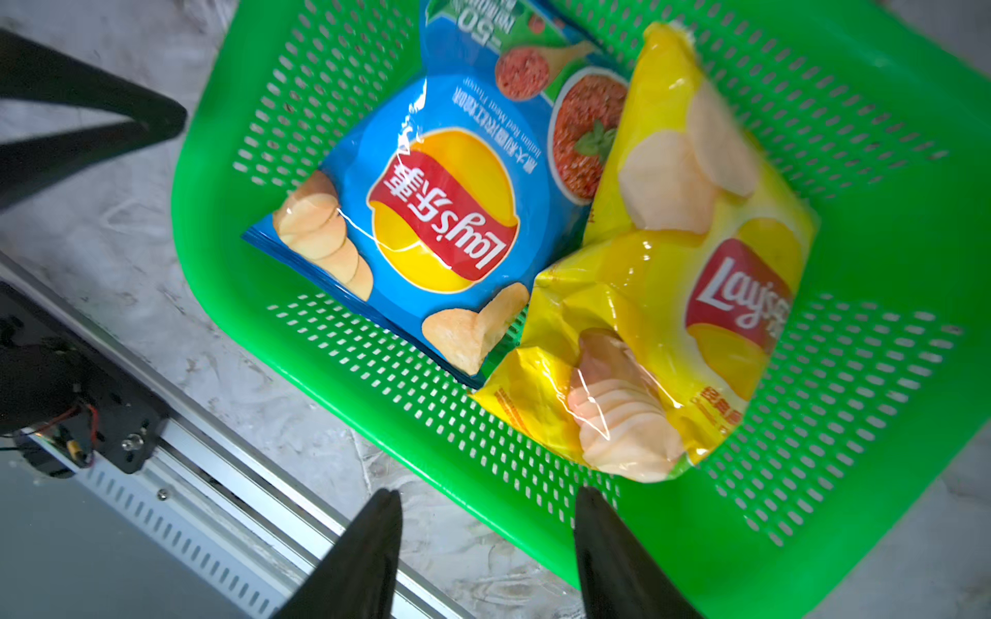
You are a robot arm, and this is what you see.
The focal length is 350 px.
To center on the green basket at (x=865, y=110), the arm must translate right.
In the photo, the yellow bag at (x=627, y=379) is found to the right of the gripper.
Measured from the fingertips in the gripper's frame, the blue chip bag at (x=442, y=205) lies 2.5 cm left, 5.3 cm up and 11.5 cm forward.
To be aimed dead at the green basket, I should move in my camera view up.
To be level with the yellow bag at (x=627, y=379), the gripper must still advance 6.2 cm.
